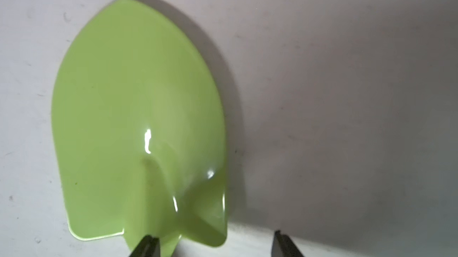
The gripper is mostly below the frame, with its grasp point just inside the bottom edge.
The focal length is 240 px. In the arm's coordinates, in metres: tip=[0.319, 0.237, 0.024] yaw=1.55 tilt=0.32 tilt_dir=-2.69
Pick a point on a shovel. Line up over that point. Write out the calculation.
Shovel: pixel (140, 136)
Going straight down, the gripper lands at: (216, 233)
Offset right in the picture ≈ -0.032 m
Offset up in the picture ≈ 0.039 m
Picture right, in the arm's axes = (cos(yaw), sin(yaw)) = (cos(1.55), sin(1.55)) = (0.021, 1.000)
Picture up, in the arm's axes = (-sin(yaw), cos(yaw)) = (-1.000, 0.021)
Move = offset right · picture right + offset up · picture up = -0.032 · (0.021, 1.000) + 0.039 · (-1.000, 0.021) = (-0.040, -0.031) m
Goal = tip + move = (0.319, 0.237) + (-0.040, -0.031) = (0.279, 0.206) m
Length of the move = √((-0.040)² + (-0.031)²) = 0.051 m
Lined up already (within 0.02 m)? 0.051 ≥ 0.02, so no
